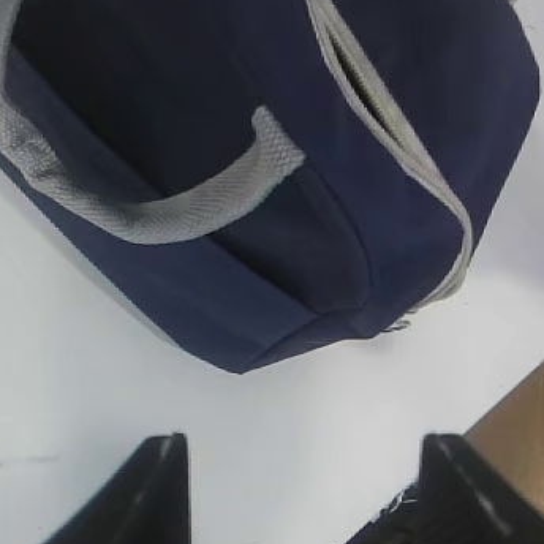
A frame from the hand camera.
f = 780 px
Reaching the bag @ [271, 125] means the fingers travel 0.3 inches left, 1.4 inches up and 4.7 inches forward.
